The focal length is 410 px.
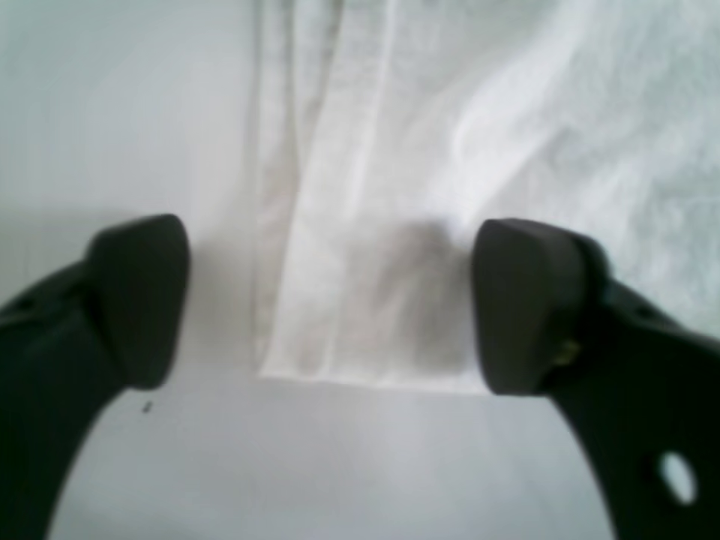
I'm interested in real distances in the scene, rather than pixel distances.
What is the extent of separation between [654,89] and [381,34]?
9.4cm

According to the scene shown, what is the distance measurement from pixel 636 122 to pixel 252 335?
142 millimetres

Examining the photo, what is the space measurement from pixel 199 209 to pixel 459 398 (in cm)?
9.5

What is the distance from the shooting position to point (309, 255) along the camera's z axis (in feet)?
0.40

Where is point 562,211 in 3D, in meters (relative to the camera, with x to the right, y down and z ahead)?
(0.065, -0.019, 0.134)

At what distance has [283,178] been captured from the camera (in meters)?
0.12

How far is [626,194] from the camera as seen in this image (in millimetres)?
138

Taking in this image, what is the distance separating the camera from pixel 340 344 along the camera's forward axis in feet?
0.39

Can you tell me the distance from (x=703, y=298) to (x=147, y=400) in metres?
0.17

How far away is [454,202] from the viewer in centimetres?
12.7

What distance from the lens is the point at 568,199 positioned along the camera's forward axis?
0.443ft

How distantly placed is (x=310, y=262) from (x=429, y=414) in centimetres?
5.6

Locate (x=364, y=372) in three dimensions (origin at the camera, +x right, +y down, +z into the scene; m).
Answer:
(0.001, 0.029, 0.117)

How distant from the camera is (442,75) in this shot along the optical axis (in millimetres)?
132

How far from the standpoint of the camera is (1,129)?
118 mm

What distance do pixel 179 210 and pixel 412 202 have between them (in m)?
0.07

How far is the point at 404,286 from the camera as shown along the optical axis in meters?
0.12

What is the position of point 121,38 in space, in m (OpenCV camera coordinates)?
(-0.076, -0.074, 0.125)
